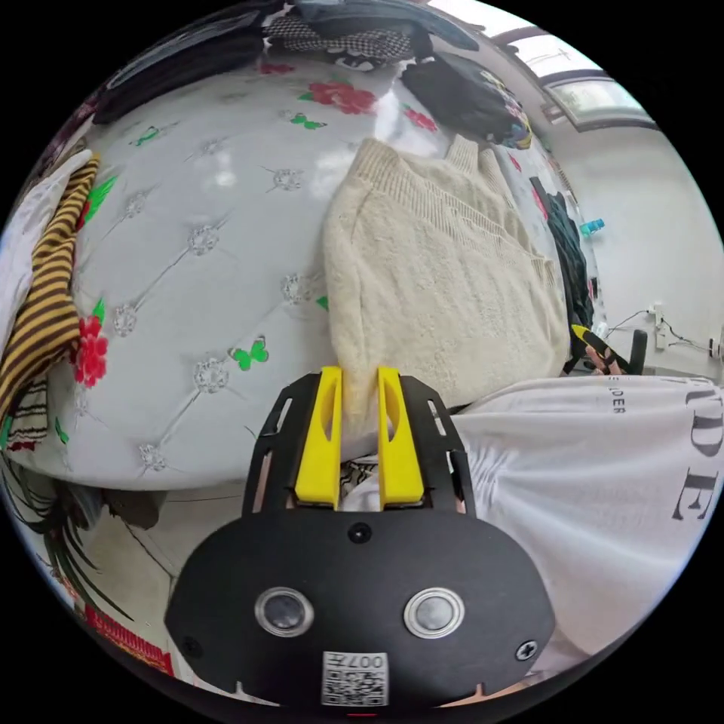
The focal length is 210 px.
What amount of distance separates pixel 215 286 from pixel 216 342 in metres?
0.058

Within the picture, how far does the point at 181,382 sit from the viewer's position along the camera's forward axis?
167mm

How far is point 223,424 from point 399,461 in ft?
0.642

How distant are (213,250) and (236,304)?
0.066 m

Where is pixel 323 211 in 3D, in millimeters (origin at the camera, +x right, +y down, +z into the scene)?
(-47, -185, 208)

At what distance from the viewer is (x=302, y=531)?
0.045 metres

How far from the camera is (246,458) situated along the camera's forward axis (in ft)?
0.646

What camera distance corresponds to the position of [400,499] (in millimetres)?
62

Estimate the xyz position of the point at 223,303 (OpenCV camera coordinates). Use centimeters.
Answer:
(-14.0, -6.5, 18.0)

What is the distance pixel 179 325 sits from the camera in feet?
0.535

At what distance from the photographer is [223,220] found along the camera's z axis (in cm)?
16.5

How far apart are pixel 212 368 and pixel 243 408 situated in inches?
2.05

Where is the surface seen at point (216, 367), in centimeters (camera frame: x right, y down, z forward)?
(-14.6, -0.1, 18.3)

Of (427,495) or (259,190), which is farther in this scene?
(259,190)

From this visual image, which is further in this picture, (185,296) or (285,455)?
(185,296)

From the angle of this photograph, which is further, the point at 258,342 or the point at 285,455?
the point at 258,342

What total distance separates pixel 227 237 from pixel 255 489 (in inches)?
9.30

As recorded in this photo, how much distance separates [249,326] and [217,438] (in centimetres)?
12.2

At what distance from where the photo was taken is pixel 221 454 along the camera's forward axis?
186 mm

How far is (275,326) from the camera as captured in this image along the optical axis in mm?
205

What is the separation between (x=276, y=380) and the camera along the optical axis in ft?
0.688
